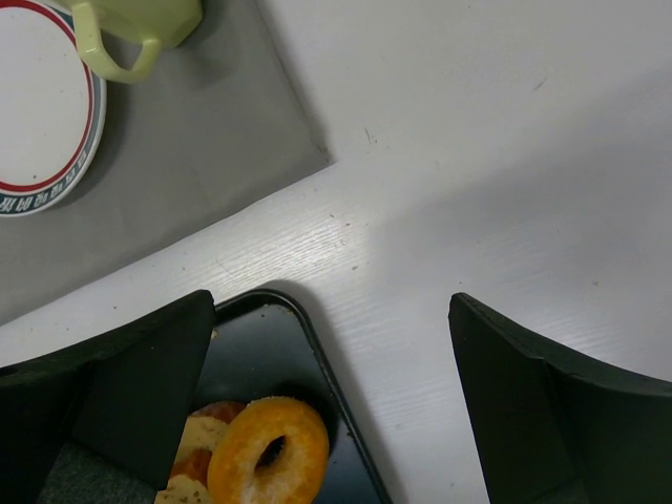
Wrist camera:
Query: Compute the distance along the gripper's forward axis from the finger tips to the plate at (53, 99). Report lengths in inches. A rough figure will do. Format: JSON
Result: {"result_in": 9}
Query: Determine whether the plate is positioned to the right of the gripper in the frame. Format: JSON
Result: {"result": false}
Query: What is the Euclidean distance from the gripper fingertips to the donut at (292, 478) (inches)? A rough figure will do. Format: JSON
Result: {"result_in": 9}
